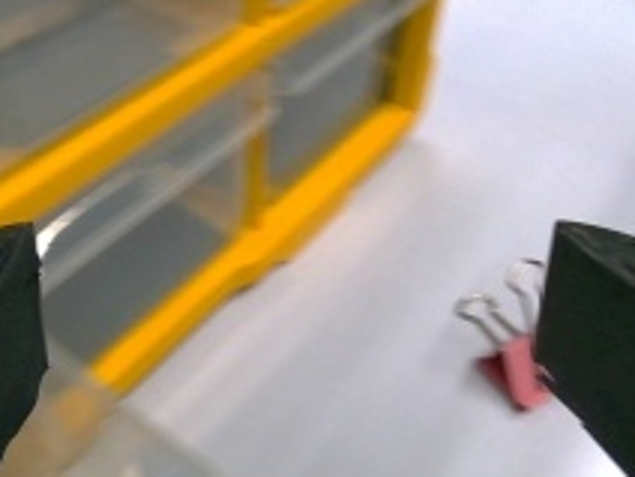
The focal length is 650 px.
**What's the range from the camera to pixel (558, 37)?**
18 in or so.

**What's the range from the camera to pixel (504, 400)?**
10 in or so.

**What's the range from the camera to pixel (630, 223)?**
14 in or so.

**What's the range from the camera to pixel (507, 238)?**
13 in or so.

